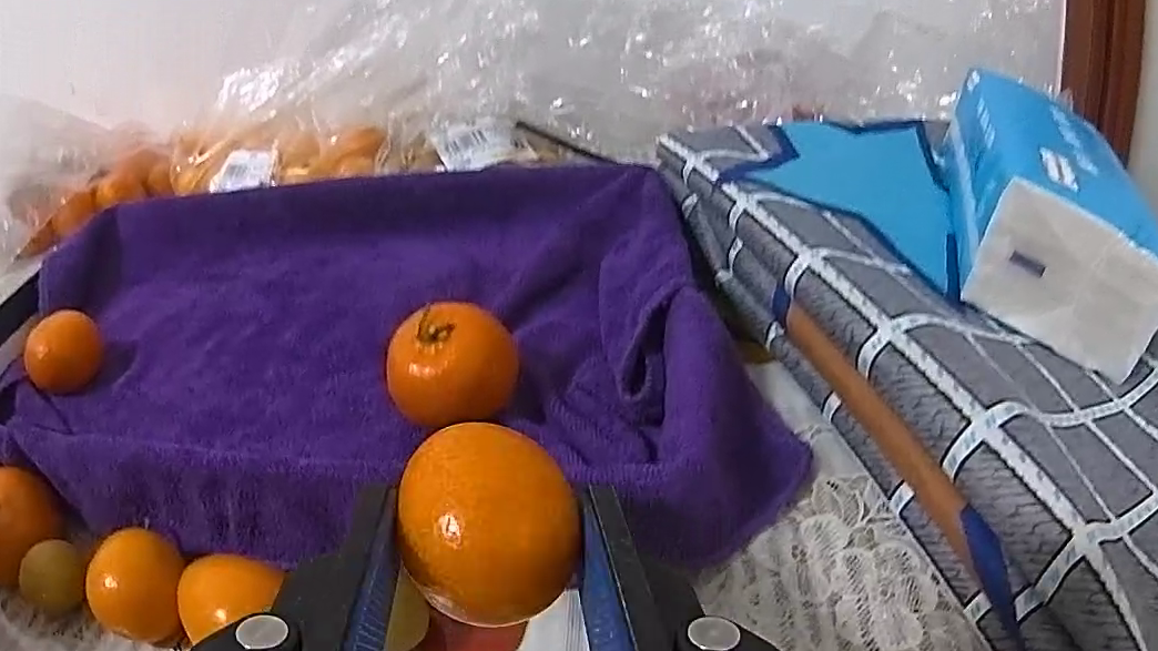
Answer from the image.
1. For the tangerine at pixel (132,573) to have a smaller x coordinate than the orange fruit at pixel (484,508), which way must the x-axis increase across the image: left or right?
A) left B) right
B
2. Pulled directly away from the camera, would the tangerine at pixel (132,573) lead the way ahead of the orange fruit at pixel (484,508)?
A) yes B) no
A
3. If the orange fruit at pixel (484,508) and the tangerine at pixel (132,573) traded places, would the tangerine at pixel (132,573) then be on the left or right of the orange fruit at pixel (484,508) in the photo?
A) left B) right
B
4. Suppose a depth sensor read the tangerine at pixel (132,573) as exactly as far away as the orange fruit at pixel (484,508), and the reading for the orange fruit at pixel (484,508) was accurate. Was the reading for the tangerine at pixel (132,573) too high or too low?
A) too high B) too low
B
5. Sliding the camera sideways to get the purple towel at pixel (237,414) out of the shot quickest, which way should it move, left or right?
A) left B) right
B
